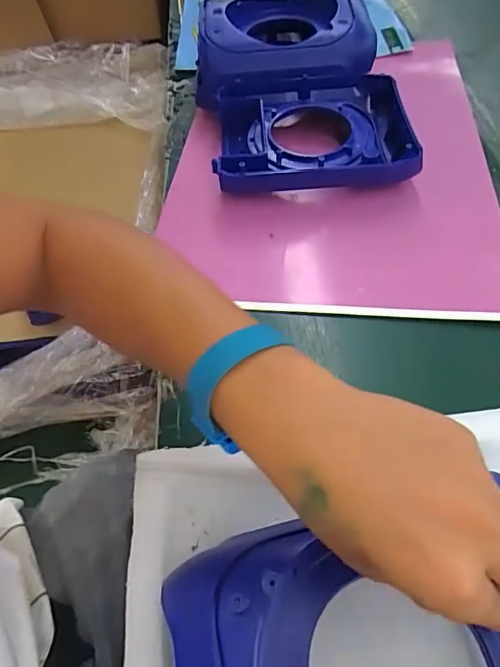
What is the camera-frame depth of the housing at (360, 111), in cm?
56.6
